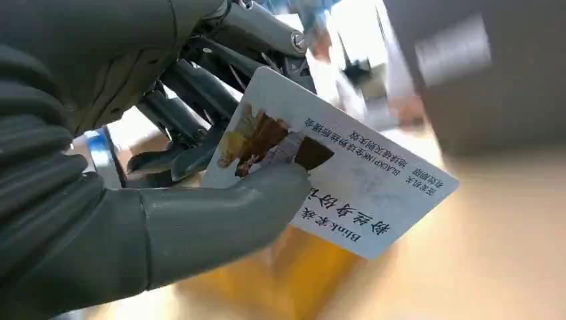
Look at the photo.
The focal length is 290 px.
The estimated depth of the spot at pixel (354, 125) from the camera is 0.12 m.
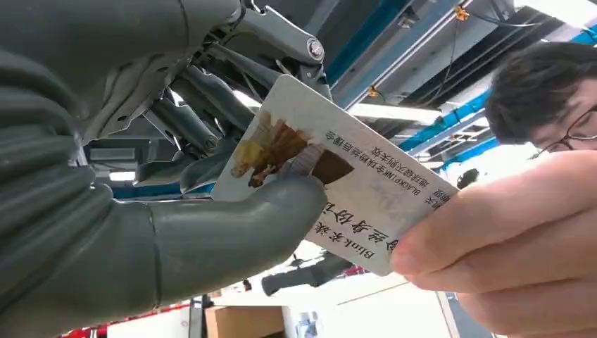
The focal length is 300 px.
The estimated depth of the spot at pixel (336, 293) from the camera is 0.41 m.
